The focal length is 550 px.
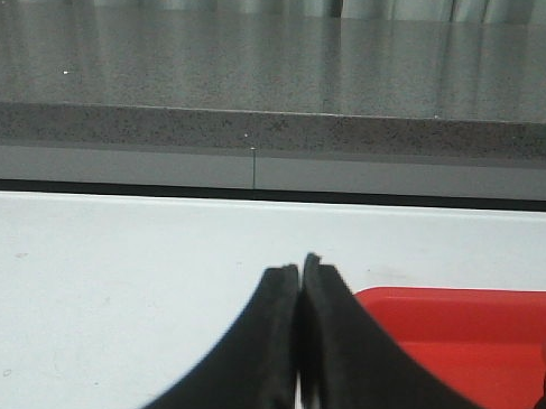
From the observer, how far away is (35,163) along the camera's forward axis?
1.899 feet

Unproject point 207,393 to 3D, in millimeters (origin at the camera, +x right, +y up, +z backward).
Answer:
(-8, -24, -73)

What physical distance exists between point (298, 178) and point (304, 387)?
0.47m

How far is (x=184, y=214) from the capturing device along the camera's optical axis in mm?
546

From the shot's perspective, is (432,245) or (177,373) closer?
(177,373)

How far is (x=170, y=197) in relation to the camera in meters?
0.58

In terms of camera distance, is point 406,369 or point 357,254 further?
point 357,254

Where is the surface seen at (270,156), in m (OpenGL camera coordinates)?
(-0.002, 0.049, -0.557)

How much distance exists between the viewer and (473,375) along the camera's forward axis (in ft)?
1.18

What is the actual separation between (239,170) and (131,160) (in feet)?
0.36

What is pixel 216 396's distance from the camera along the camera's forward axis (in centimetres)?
7.3

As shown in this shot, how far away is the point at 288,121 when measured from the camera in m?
0.53

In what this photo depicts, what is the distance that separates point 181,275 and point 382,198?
234mm

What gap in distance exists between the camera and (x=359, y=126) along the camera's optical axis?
1.729 feet

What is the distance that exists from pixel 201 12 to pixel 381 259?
2.399ft

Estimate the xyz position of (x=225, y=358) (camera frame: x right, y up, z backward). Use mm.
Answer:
(-7, -23, -84)

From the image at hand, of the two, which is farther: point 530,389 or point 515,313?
point 515,313

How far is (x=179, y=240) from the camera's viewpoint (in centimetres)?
50.5

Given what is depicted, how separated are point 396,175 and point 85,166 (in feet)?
1.05

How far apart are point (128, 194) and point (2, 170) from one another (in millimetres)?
129

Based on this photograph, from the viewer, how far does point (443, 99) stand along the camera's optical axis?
0.58 metres

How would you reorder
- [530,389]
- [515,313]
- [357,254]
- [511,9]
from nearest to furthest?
[530,389] → [515,313] → [357,254] → [511,9]

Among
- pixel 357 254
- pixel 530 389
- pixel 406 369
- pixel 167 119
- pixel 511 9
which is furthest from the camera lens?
pixel 511 9
